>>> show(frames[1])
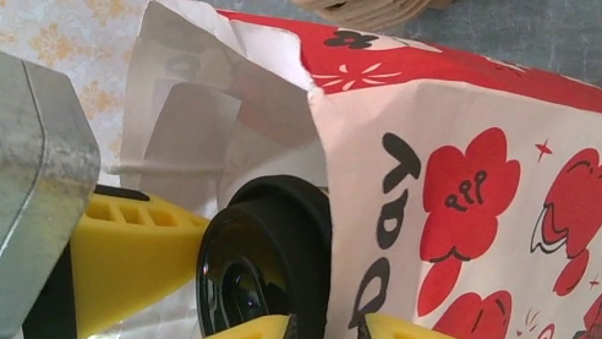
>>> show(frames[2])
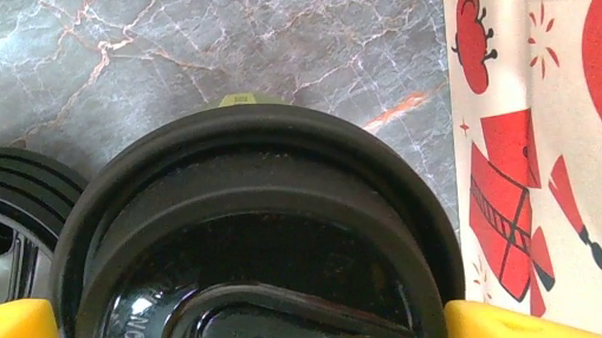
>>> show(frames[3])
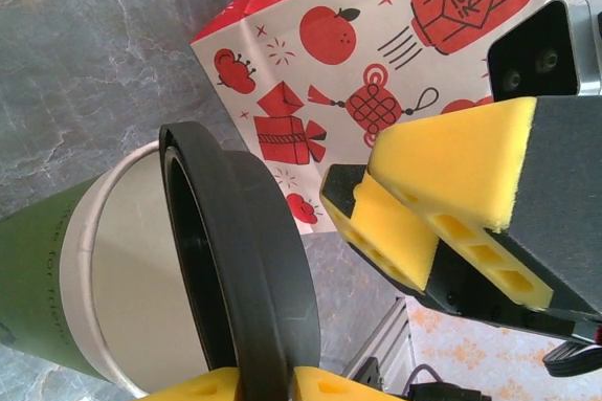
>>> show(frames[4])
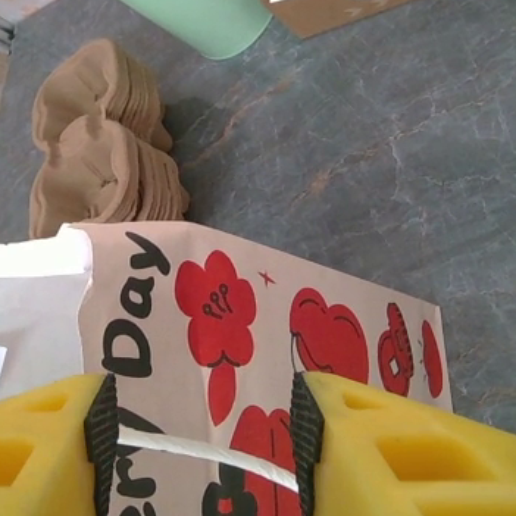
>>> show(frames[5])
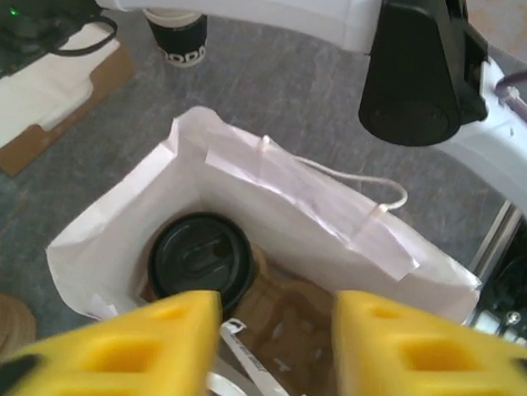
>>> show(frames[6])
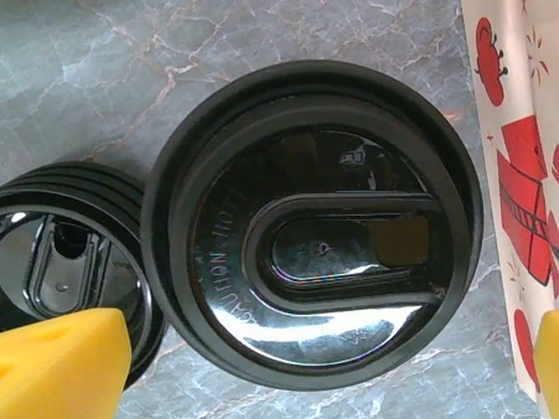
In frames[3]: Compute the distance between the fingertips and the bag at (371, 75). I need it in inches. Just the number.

9.3

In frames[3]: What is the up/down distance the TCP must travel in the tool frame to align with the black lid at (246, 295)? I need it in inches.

up 1.2

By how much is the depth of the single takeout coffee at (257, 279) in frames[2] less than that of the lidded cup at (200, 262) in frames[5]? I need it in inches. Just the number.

10.8

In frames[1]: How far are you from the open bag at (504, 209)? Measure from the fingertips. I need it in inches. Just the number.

2.9

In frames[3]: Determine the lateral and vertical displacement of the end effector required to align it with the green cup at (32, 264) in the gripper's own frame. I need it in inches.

left 2.8 and up 0.4

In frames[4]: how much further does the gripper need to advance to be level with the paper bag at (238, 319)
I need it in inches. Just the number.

3.5

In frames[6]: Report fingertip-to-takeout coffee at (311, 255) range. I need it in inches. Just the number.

1.1

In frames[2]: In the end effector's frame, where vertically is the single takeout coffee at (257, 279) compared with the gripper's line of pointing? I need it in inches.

up 0.6

